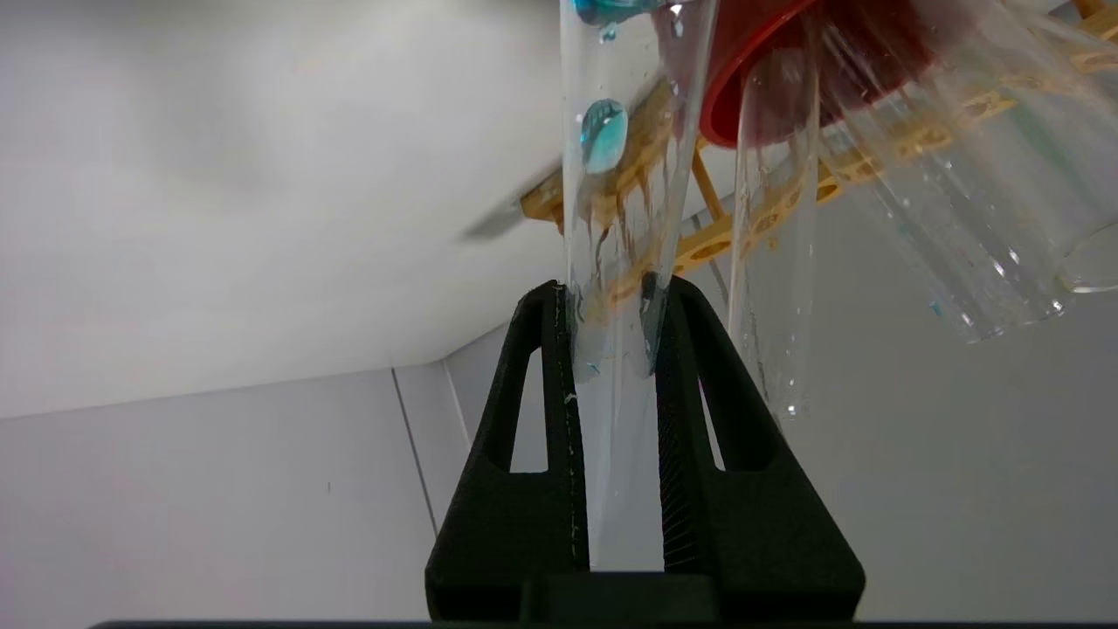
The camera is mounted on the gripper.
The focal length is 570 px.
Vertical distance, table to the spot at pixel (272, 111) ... 0 millimeters
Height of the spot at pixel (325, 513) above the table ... 149 millimeters
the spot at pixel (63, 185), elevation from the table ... 0 millimeters
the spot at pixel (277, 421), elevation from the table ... 42 millimeters
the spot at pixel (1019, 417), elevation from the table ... 248 millimeters
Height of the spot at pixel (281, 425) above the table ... 48 millimeters
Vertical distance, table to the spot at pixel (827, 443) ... 234 millimeters
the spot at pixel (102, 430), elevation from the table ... 19 millimeters
